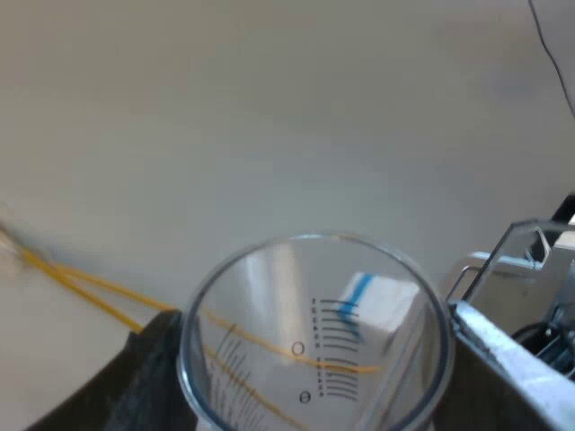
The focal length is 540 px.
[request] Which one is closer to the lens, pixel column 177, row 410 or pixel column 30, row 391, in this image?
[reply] pixel column 177, row 410
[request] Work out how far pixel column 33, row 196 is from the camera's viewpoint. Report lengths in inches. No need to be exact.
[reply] about 33 in
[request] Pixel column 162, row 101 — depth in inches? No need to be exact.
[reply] about 36 in
